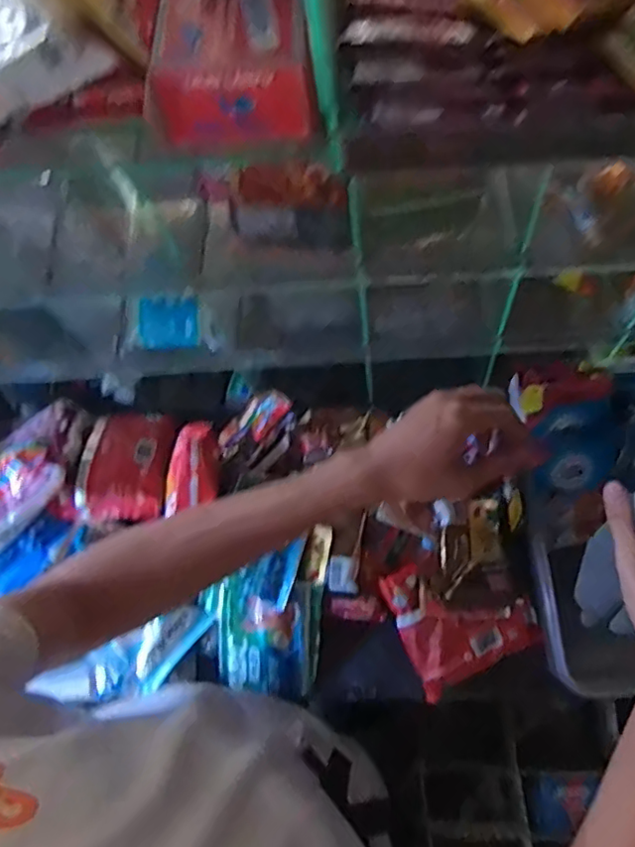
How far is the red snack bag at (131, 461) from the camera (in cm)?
63.5
